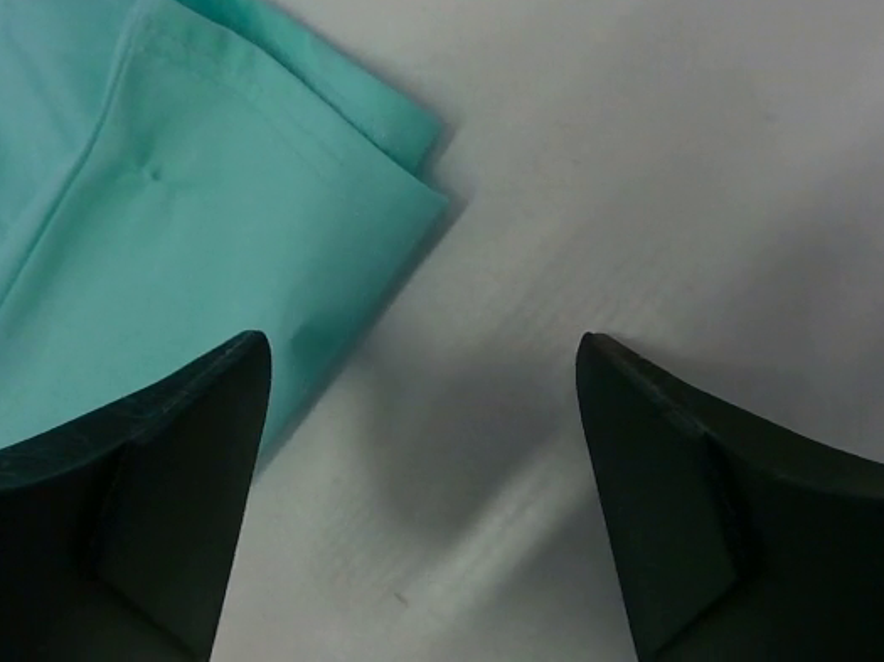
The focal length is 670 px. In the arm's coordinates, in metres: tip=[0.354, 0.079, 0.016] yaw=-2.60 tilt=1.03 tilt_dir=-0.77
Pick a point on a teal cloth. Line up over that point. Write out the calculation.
Teal cloth: pixel (142, 172)
Spot straight below the gripper: (435, 338)
Error right in the image ≈ -0.097 m
Error up in the image ≈ 0.050 m
Image right, in the arm's axes = (cos(yaw), sin(yaw)) = (cos(-2.60), sin(-2.60)) = (-0.857, -0.516)
Image up, in the arm's axes = (-sin(yaw), cos(yaw)) = (0.516, -0.857)
Move = error right * image right + error up * image up = -0.097 * (-0.857, -0.516) + 0.050 * (0.516, -0.857) = (0.109, 0.007) m
New position = tip + move = (0.354, 0.079) + (0.109, 0.007) = (0.463, 0.086) m
Distance to move = sqrt(0.109^2 + 0.007^2) = 0.109 m
Already lined up (within 0.02 m)? 0.109 >= 0.02, so no
